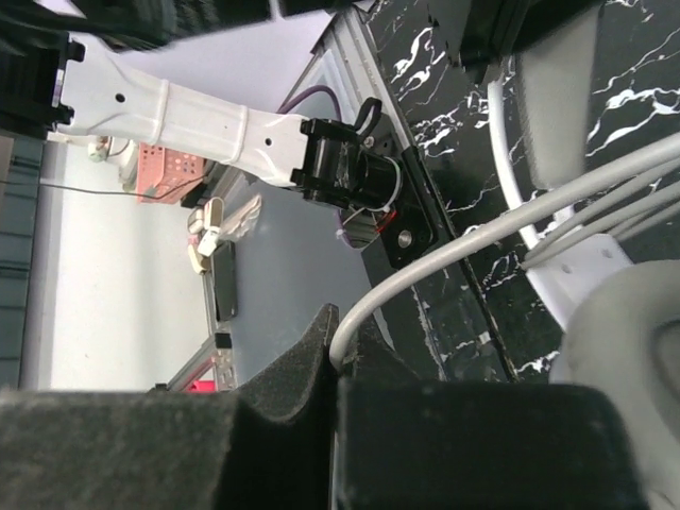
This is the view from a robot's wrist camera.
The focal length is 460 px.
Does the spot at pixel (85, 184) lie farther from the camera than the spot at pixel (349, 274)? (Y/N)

Y

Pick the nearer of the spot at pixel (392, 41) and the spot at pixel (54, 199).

the spot at pixel (392, 41)

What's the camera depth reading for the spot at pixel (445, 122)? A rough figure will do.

20in

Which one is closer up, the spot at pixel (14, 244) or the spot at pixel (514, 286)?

the spot at pixel (514, 286)

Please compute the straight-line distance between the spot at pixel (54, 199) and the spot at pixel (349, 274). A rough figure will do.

92in

